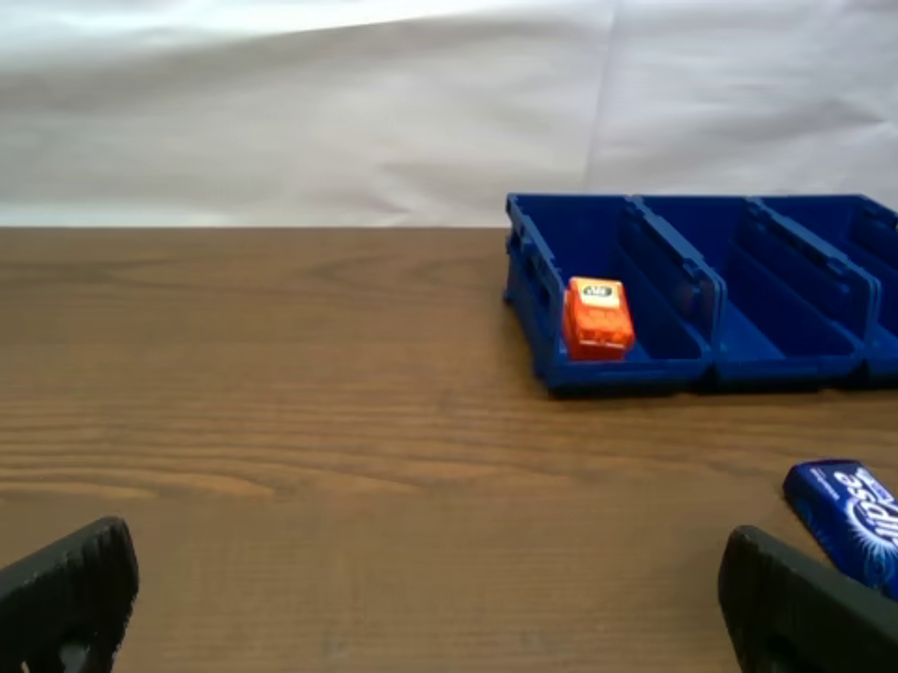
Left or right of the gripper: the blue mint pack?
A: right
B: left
A
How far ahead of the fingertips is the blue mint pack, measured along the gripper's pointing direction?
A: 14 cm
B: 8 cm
A
